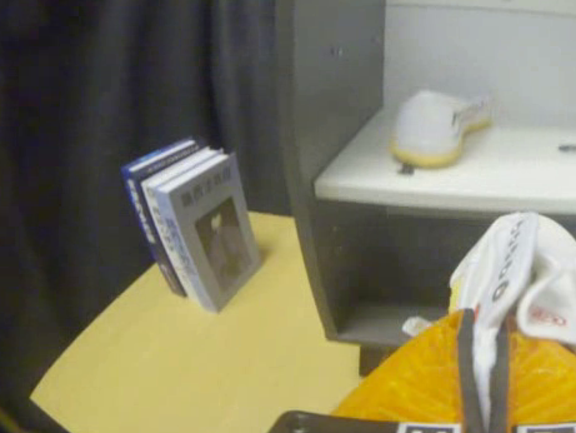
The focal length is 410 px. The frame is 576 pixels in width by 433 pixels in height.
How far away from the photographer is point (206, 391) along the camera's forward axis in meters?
0.51

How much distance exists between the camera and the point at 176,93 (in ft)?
2.80

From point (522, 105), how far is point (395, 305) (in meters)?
0.35

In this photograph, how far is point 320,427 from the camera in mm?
82

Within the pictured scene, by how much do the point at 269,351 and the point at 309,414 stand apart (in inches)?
20.02

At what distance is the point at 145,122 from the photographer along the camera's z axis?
0.81m

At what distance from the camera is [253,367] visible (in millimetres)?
542

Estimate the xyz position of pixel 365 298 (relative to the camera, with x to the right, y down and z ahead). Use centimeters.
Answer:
(8.2, 10.6, 45.6)

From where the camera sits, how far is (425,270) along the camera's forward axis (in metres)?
0.48

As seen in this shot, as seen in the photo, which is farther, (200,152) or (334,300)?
(200,152)

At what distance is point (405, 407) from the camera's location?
9.2 cm

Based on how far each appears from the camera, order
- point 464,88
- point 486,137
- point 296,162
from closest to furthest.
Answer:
1. point 296,162
2. point 486,137
3. point 464,88

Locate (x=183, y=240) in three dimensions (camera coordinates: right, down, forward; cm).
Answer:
(-15.0, 4.1, 56.1)

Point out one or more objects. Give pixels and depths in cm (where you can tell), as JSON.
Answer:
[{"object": "white shoe", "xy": [529, 284]}, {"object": "counter", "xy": [229, 362], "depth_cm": 55.8}, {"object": "shelf", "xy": [554, 180], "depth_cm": 27.9}]

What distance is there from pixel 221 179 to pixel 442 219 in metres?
0.34

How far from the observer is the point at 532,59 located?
428 mm

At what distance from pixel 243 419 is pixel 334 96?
1.451ft

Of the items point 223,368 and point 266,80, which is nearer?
point 223,368
